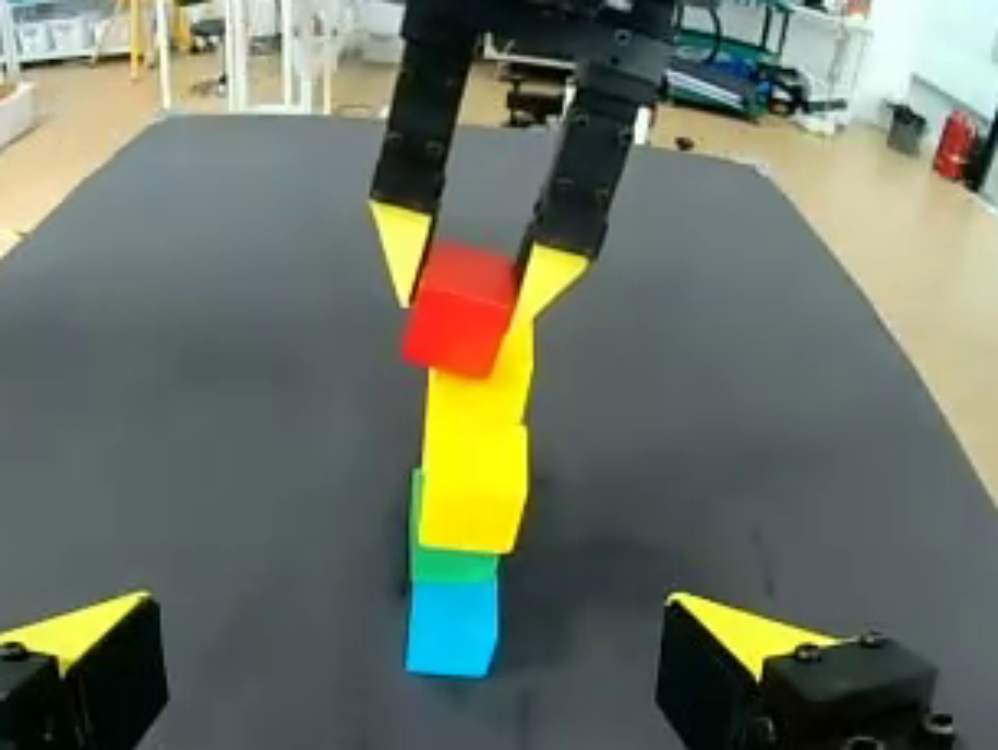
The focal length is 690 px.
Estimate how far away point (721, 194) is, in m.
0.620
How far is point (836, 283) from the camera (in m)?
0.503
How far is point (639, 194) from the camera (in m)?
0.597
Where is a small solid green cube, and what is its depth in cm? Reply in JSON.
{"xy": [433, 564], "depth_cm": 23.0}
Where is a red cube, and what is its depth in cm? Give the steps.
Location: (463, 302)
Edges: (448, 368), (475, 250)
Apparent size = sqrt((475 - 448)^2 + (368 - 250)^2) = 121 px
Physical size ≈ 4.1 cm
Depth = focal length * physical size / apparent size = 690 * 4.1 / 121 = 23.4 cm
